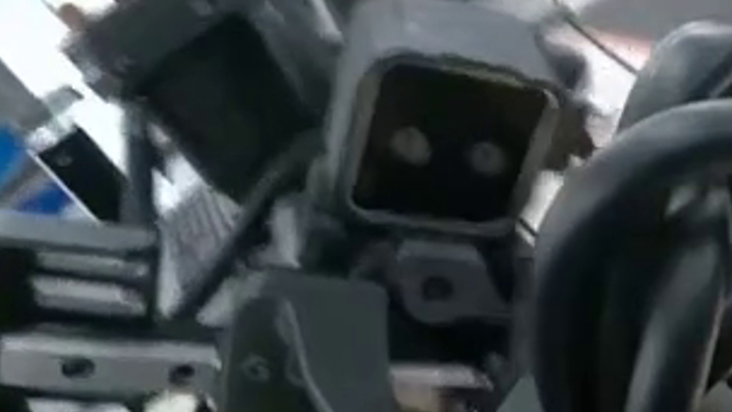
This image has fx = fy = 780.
**Question:** Tell me the distance from the camera to the spot at pixel (x=266, y=403). Use a full sentence.
**Answer:** The spot at pixel (x=266, y=403) appears at a camera distance of 169mm.

**Question:** Tell me the distance from the camera to the spot at pixel (x=345, y=275). Use a full sentence.
**Answer:** The spot at pixel (x=345, y=275) appears at a camera distance of 197mm.

**Question:** Tell me the distance from the camera to the spot at pixel (x=323, y=314). Use a full sentence.
**Answer:** The spot at pixel (x=323, y=314) appears at a camera distance of 165mm.

**Question:** Tell me the distance from the camera to the spot at pixel (x=644, y=162). Use a full sentence.
**Answer:** The spot at pixel (x=644, y=162) appears at a camera distance of 68mm.

**Question:** Tell me the distance from the camera to the spot at pixel (x=15, y=285). Use a full sentence.
**Answer:** The spot at pixel (x=15, y=285) appears at a camera distance of 179mm.

